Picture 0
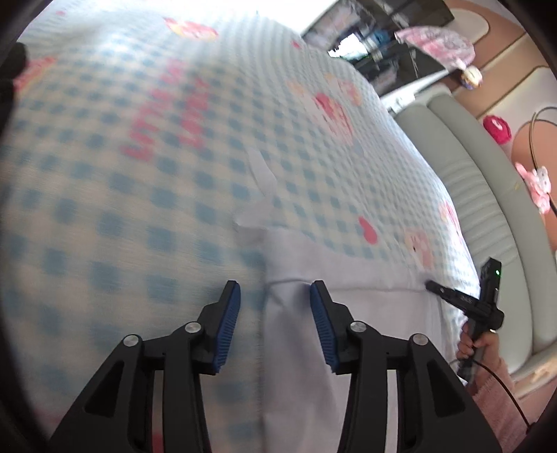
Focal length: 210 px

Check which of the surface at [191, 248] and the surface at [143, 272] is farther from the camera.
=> the surface at [191, 248]
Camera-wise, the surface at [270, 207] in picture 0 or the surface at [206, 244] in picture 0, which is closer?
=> the surface at [206, 244] in picture 0
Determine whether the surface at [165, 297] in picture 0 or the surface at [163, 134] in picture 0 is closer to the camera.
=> the surface at [165, 297] in picture 0
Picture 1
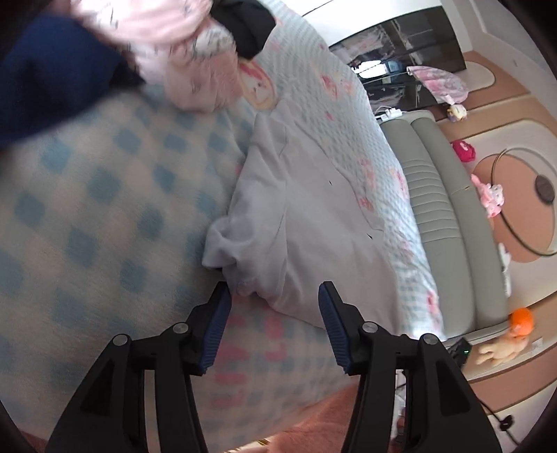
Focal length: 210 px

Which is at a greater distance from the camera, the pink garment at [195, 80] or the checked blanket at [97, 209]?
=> the pink garment
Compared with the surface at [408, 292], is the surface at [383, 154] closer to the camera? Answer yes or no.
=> no
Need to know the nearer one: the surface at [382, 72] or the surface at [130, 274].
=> the surface at [130, 274]
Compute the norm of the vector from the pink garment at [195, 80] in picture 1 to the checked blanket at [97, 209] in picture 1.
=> 9.8cm
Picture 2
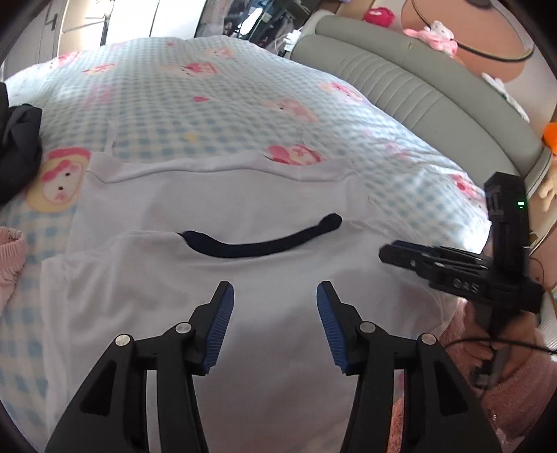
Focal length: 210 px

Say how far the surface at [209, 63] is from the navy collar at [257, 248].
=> 78.0cm
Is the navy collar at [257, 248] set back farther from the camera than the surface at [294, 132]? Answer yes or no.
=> no
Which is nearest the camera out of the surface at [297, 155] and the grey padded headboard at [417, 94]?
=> the surface at [297, 155]
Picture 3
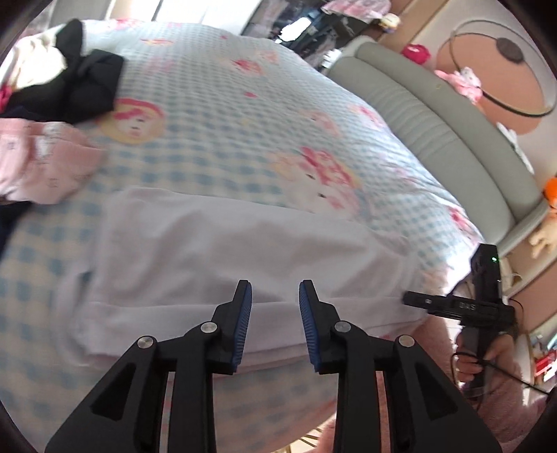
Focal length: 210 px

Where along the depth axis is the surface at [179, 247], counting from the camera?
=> 13.4cm
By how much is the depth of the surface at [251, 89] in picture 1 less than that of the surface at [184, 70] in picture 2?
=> 27.6cm
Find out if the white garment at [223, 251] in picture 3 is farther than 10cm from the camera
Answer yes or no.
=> yes
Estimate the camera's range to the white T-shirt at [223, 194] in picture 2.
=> 21.6cm
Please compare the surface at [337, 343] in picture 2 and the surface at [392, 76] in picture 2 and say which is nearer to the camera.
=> the surface at [337, 343] in picture 2
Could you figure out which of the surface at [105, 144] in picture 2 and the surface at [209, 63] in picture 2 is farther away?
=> the surface at [209, 63] in picture 2
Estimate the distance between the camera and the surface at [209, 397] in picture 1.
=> 8.5cm
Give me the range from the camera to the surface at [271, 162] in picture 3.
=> 29.9cm
